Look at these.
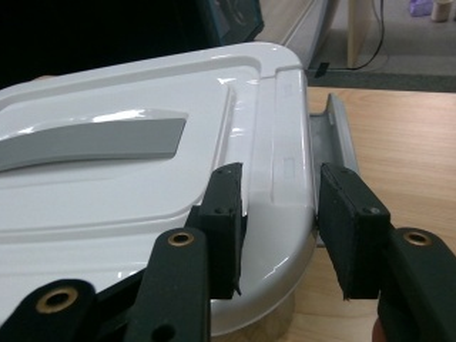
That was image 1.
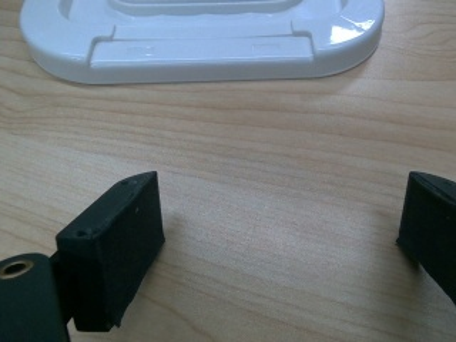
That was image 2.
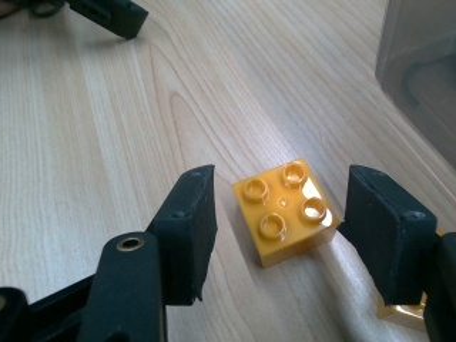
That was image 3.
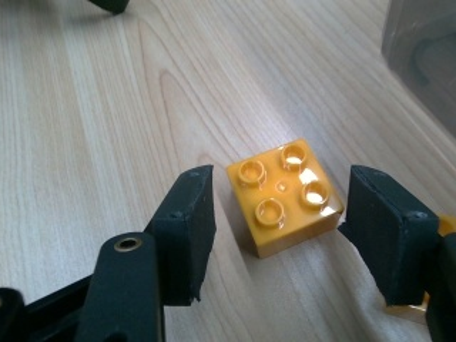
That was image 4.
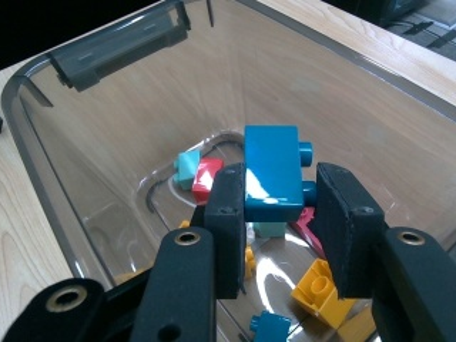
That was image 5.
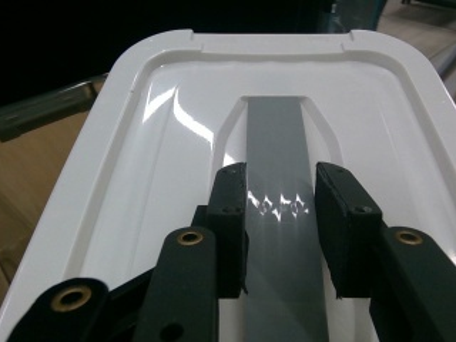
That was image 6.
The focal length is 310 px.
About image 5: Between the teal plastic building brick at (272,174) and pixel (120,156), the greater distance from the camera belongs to pixel (120,156).
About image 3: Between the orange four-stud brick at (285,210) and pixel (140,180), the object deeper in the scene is pixel (140,180).
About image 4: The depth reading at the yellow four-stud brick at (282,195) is 10.3 cm.
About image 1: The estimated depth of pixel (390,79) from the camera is 137.3 cm.
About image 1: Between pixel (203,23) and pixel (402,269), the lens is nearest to pixel (402,269).
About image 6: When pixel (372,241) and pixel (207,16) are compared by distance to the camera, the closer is pixel (372,241).
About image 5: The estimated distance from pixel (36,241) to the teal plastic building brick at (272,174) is 25.4 cm.
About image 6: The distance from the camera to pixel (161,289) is 5.6 cm.
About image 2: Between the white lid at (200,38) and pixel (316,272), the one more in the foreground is pixel (316,272).
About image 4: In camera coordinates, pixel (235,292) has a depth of 10.9 cm.
